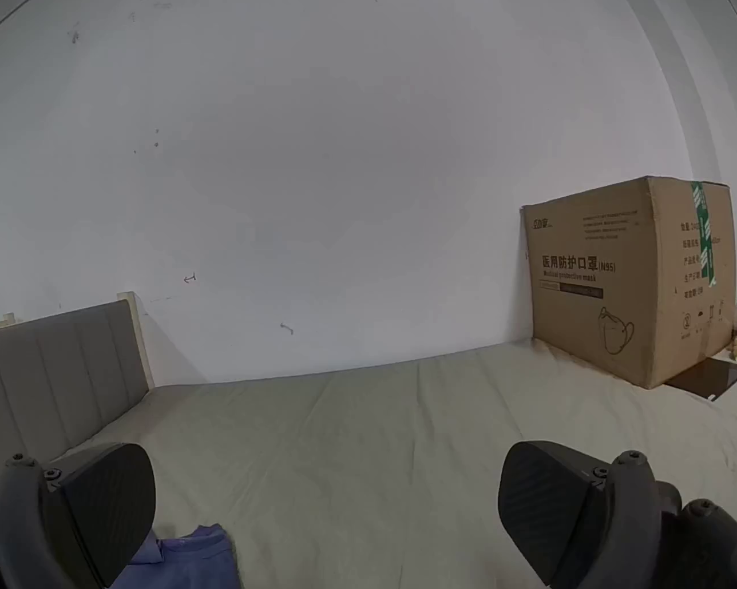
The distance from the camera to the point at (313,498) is 46.3 cm.
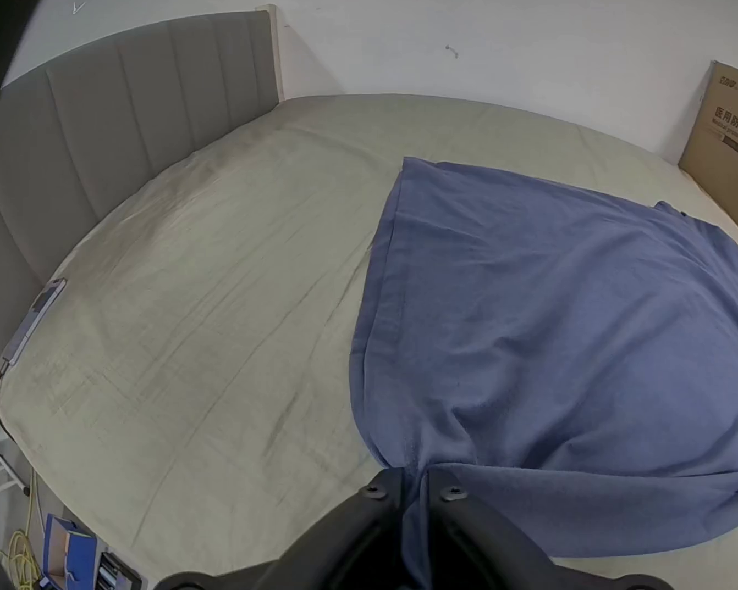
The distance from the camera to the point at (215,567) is 11.8 cm.
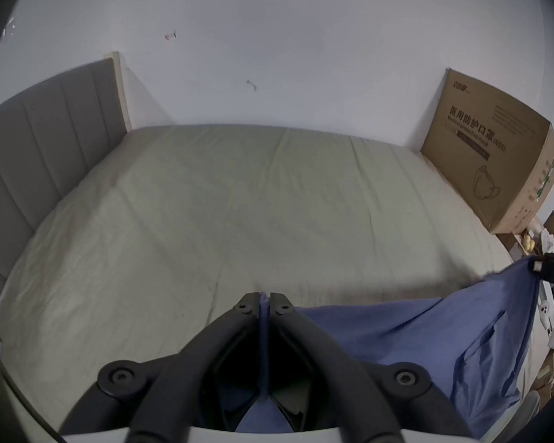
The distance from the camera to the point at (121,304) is 24.3 cm.
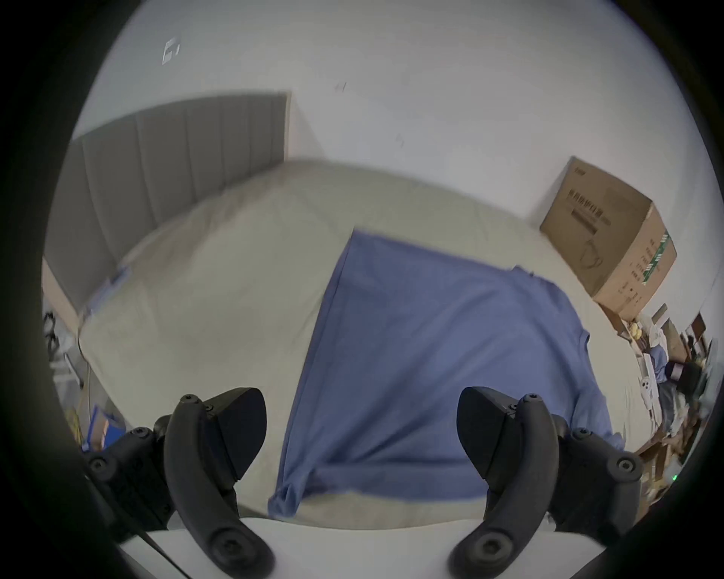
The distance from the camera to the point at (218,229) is 43.9 cm.
